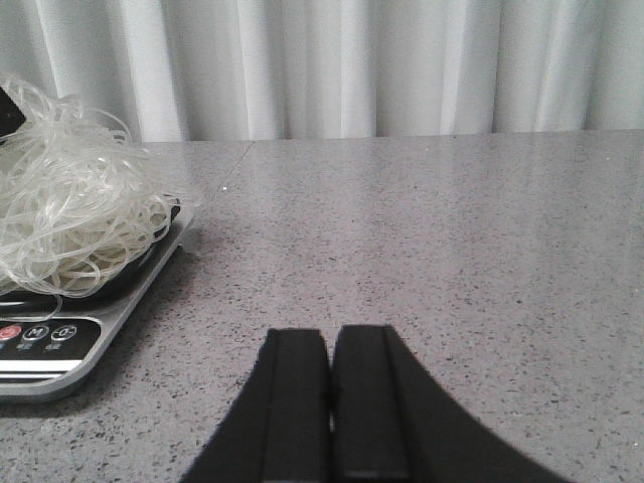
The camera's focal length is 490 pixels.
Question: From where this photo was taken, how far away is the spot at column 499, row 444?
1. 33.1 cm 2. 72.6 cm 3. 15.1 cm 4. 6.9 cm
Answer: 4. 6.9 cm

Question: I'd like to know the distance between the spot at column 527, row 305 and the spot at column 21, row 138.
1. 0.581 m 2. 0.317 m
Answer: 2. 0.317 m

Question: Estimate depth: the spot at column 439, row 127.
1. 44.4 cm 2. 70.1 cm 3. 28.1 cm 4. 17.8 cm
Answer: 2. 70.1 cm

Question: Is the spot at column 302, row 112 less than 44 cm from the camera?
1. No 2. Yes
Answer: 1. No

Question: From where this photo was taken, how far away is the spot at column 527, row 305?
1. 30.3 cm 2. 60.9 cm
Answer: 1. 30.3 cm

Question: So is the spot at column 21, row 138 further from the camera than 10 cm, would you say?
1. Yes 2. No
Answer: 1. Yes

